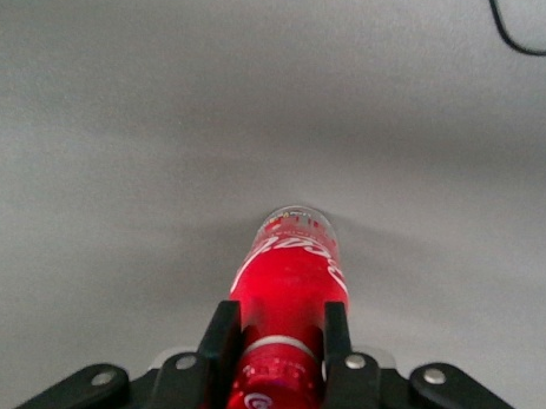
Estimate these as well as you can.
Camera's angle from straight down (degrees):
10 degrees
